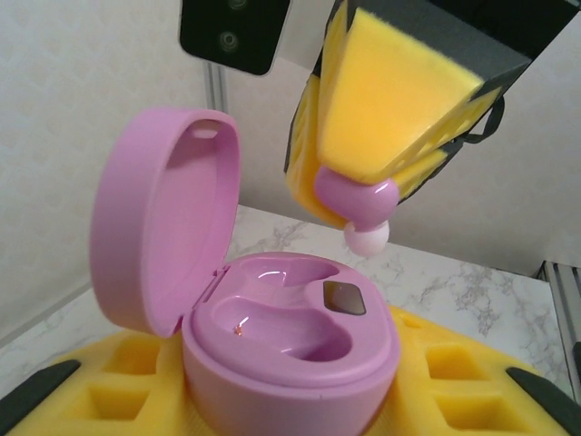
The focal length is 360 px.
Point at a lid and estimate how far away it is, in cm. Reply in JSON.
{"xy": [166, 203], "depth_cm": 7.1}
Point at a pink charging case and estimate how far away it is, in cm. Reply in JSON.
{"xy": [291, 342], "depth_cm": 6.6}
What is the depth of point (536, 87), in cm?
55.7
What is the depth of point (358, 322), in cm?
6.6
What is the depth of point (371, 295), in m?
0.077
